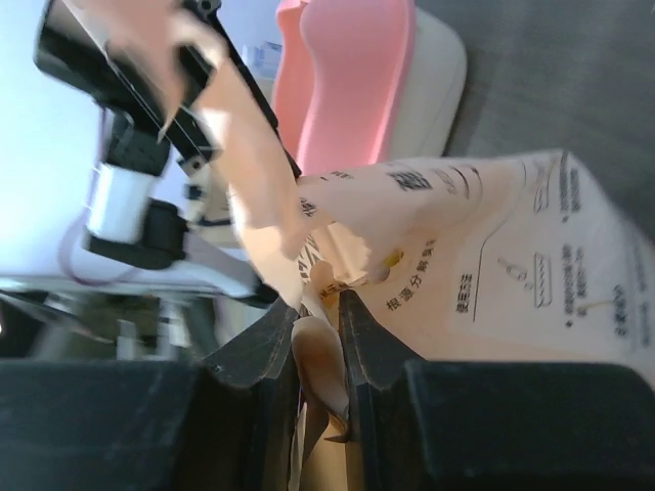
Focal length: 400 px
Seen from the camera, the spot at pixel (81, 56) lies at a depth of 0.287 metres.
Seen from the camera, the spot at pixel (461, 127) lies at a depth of 0.375 metres.
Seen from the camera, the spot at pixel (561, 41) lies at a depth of 0.272 metres.
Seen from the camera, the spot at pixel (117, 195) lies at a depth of 0.446 metres.
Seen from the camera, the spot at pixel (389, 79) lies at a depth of 0.333 metres.
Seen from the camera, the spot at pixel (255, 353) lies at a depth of 0.083 metres.
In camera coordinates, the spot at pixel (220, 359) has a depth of 0.079 metres.
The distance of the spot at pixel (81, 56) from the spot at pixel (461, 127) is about 0.317 metres.
